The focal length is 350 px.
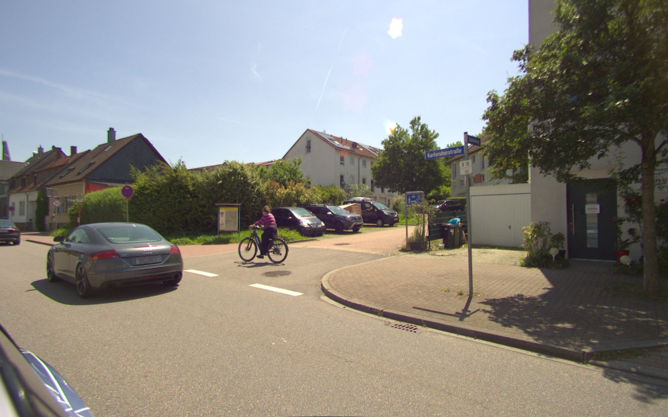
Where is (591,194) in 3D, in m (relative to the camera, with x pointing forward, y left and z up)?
(9.11, -6.89, 0.32)

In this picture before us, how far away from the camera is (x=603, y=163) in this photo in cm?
881

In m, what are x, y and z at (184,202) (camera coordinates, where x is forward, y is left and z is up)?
(17.73, 7.35, 0.24)

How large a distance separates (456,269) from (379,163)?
128ft

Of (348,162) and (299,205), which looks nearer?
(299,205)

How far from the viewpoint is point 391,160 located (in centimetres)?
4248

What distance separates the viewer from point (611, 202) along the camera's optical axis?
347 inches

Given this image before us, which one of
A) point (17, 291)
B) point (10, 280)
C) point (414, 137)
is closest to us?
point (17, 291)

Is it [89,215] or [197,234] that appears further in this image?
[89,215]

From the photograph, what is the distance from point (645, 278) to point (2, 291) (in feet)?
42.3

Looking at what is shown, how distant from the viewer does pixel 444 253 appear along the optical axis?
10.9 meters

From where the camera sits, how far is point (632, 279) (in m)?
6.81

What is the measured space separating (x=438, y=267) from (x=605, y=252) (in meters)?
4.25

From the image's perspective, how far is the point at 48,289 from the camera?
278 inches

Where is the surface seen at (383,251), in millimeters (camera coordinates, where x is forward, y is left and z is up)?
(12227, -1928, -1509)

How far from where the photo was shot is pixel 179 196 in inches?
700

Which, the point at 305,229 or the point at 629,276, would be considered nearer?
the point at 629,276

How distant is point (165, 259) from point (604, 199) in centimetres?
1035

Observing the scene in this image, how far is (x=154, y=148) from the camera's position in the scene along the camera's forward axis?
116 ft

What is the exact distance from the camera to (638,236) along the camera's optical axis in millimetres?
8324

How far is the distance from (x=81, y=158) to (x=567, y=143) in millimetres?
48639

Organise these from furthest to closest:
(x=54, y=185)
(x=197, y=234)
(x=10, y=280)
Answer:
(x=54, y=185) > (x=197, y=234) > (x=10, y=280)

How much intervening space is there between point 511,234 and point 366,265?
722 cm
